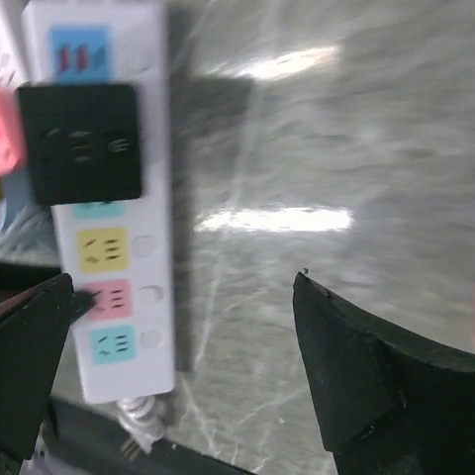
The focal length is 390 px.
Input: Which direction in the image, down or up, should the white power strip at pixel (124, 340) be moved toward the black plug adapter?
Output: up
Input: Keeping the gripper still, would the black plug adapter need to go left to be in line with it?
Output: no
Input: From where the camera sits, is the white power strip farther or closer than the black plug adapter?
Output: farther
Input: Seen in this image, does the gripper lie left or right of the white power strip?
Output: right
